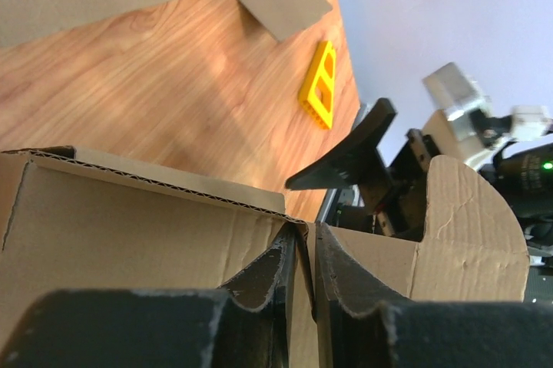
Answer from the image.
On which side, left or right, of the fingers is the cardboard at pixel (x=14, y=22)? left
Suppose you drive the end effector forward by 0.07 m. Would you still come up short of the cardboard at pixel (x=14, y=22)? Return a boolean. true
